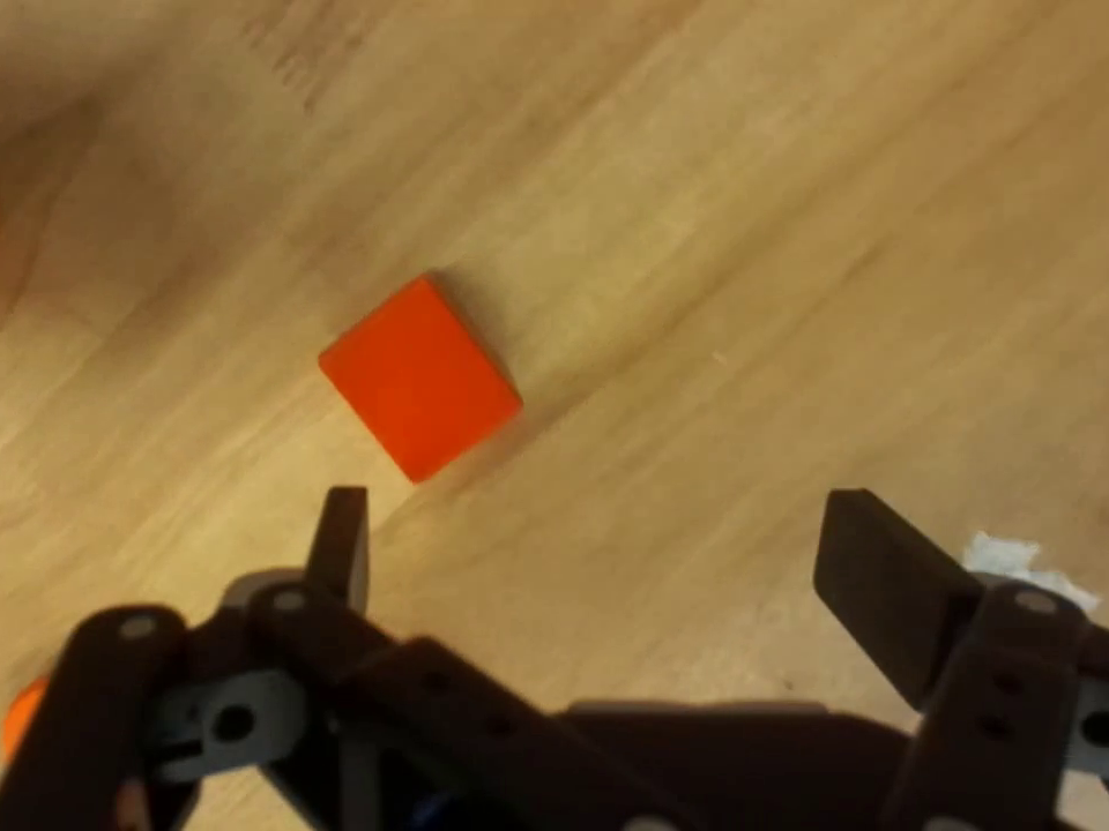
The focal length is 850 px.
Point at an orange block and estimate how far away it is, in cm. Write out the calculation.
Position in the image: (422, 379)
Endpoints: (369, 312), (474, 446)
Apparent span = √((474 − 369)² + (446 − 312)²) = 170 px
Actual span ≈ 3.3 cm
Distance from the camera = focal length × actual span / apparent span = 850 × 3.3 / 170 = 16.5 cm
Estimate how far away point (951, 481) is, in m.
0.201
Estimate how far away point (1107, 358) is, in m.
0.194
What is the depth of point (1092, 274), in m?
0.190
